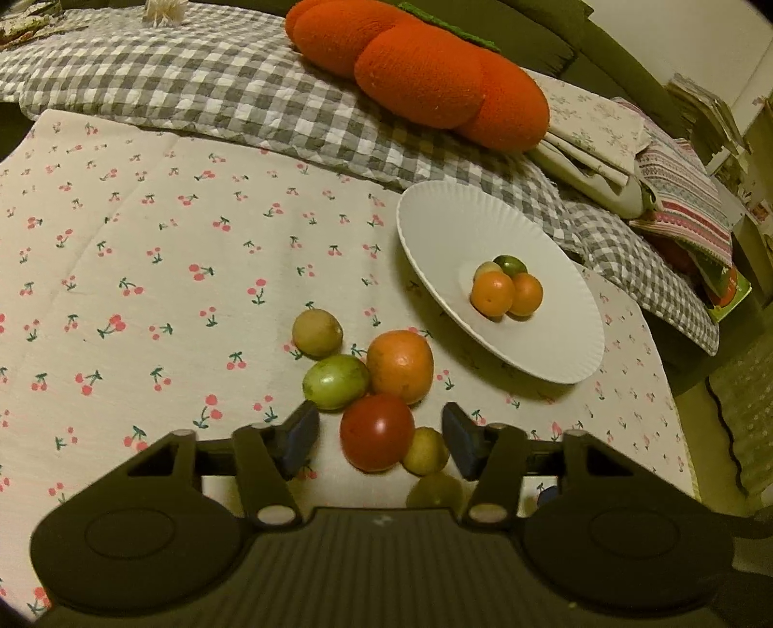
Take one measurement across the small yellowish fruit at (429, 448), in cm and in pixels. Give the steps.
Real span ≈ 2.6 cm
Endpoints: (418, 477), (437, 430)
Apparent span = √((437 - 418)² + (477 - 430)²) = 51 px
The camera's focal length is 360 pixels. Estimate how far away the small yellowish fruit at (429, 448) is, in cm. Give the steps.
Distance = focal length × real span / apparent span = 360 × 2.6 / 51 = 18.4 cm
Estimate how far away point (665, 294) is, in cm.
48.5
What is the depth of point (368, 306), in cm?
23.9
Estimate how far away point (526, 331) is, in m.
0.282
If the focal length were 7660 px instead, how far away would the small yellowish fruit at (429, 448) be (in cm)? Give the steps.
Distance = focal length × real span / apparent span = 7660 × 2.6 / 51 = 390.5 cm
